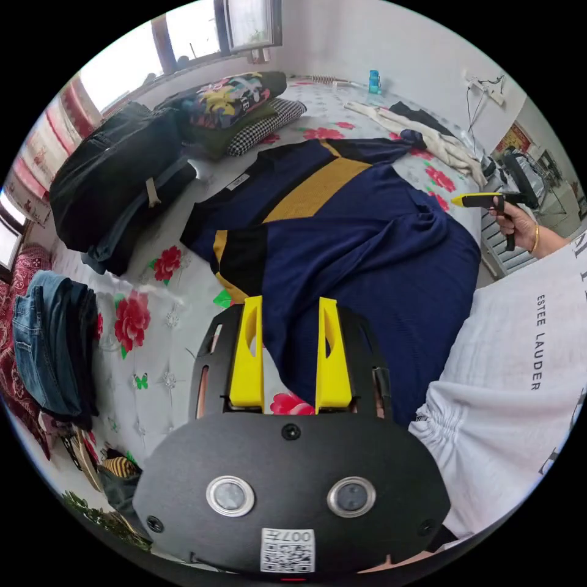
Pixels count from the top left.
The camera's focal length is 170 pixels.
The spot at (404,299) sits 30.8 cm from the camera.
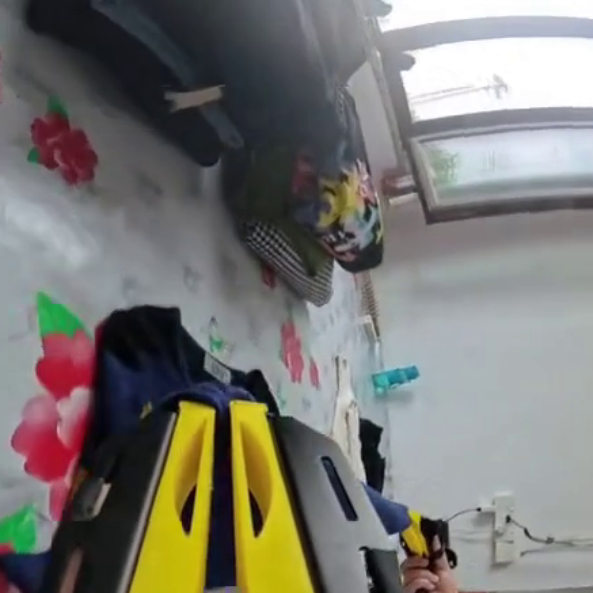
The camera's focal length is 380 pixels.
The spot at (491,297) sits 225.4 cm from the camera.
